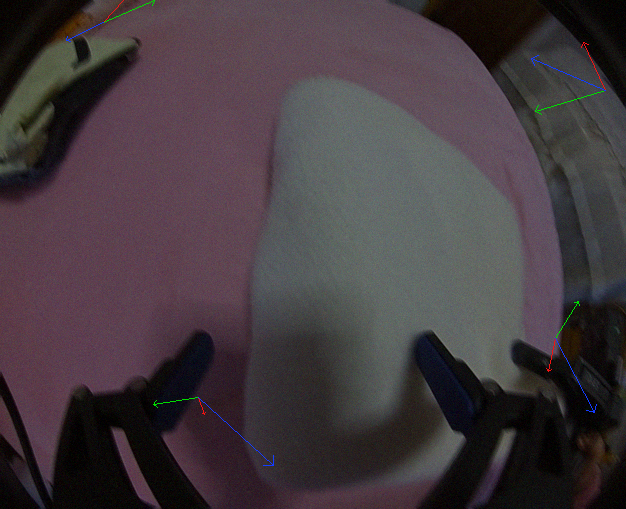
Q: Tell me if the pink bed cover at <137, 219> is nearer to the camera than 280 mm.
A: yes
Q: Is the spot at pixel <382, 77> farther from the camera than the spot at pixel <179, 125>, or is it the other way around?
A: the spot at pixel <382, 77>
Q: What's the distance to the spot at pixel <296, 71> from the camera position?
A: 281 mm
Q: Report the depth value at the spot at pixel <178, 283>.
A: 193 mm
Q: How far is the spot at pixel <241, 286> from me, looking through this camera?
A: 205 mm
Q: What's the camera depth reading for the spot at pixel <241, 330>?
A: 197 mm
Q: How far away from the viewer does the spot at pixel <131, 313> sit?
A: 177 mm
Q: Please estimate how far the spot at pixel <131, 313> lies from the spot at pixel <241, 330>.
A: 110 mm
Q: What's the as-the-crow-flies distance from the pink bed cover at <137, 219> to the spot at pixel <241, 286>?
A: 132 mm
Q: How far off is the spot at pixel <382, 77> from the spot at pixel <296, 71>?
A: 158 mm
